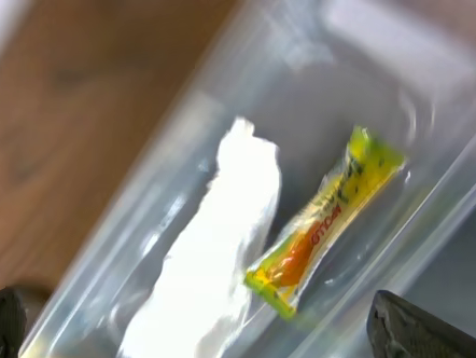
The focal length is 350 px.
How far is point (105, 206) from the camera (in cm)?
30.7
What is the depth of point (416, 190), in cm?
24.7
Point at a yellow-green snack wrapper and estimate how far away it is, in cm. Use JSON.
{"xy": [279, 274], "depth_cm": 24.5}
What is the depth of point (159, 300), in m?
0.28
